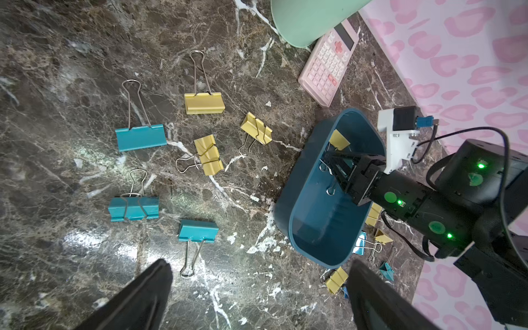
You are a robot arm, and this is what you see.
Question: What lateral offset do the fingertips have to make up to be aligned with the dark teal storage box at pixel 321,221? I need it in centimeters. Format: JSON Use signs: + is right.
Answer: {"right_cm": 13.2}

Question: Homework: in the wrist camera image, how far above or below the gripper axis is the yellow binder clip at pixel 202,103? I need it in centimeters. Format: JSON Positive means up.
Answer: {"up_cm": 4.4}

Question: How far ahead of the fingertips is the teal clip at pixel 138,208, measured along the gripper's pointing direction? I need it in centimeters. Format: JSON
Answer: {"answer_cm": 11.2}

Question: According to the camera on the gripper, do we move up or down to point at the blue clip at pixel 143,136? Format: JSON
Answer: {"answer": "up"}

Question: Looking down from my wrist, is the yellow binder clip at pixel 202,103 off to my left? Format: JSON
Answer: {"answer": true}

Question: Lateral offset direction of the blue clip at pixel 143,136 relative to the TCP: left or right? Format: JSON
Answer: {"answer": "left"}

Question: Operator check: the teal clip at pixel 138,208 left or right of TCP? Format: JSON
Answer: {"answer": "left"}

